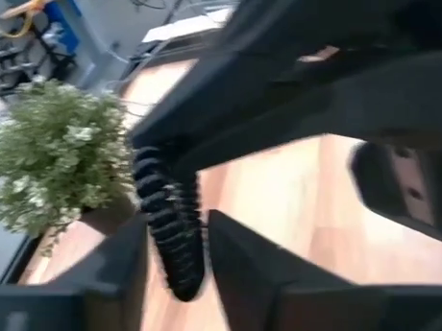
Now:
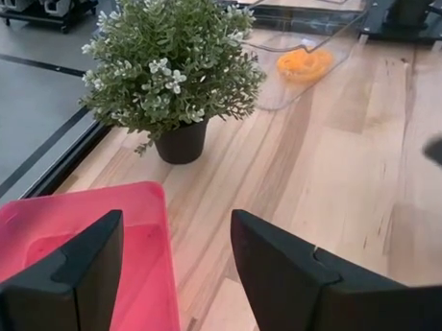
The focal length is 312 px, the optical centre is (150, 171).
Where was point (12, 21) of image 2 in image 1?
[7, 97]
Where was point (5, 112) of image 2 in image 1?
hidden
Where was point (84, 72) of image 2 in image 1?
hidden
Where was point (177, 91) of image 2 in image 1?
[41, 204]
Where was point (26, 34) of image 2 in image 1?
[22, 104]
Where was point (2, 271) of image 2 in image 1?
out of view
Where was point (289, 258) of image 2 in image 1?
on the gripper
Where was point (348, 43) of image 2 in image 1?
hidden
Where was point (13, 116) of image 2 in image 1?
hidden
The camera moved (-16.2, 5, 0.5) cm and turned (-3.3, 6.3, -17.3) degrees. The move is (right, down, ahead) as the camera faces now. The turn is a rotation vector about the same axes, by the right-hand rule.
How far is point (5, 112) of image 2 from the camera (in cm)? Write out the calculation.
In image 1: hidden, so can't triangulate
Depth by eye ~ 217.5 cm
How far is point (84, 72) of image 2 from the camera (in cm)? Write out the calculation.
In image 1: hidden, so can't triangulate
Depth by eye ~ 237.1 cm
